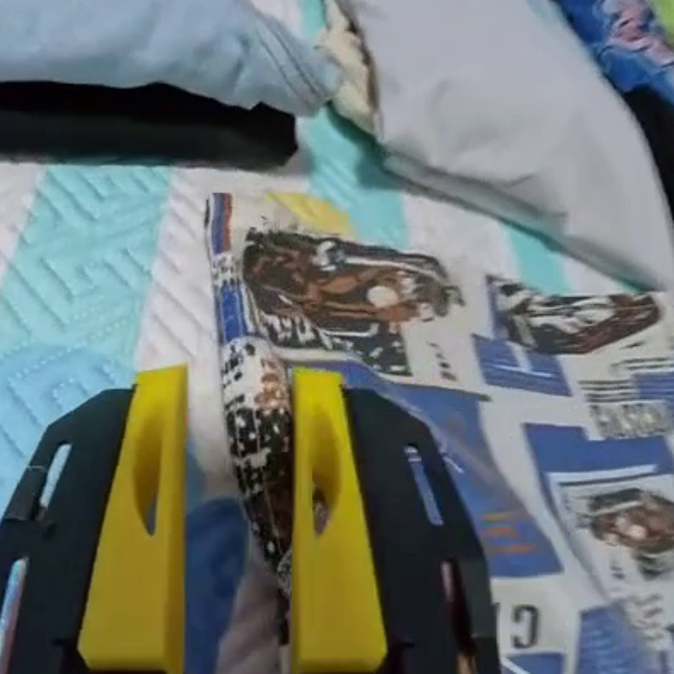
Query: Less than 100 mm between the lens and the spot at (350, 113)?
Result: no
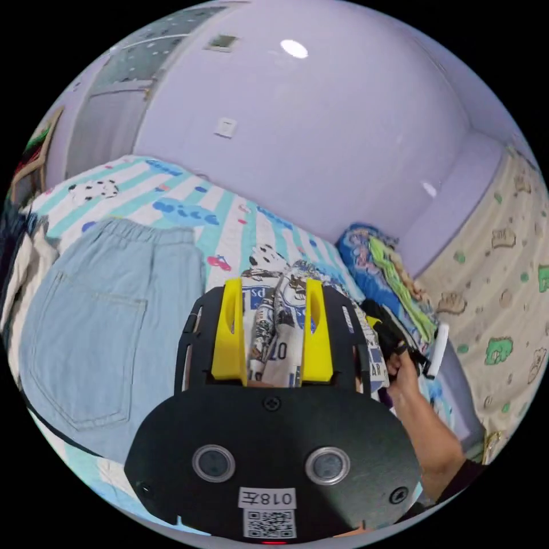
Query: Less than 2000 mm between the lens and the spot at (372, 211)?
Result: yes
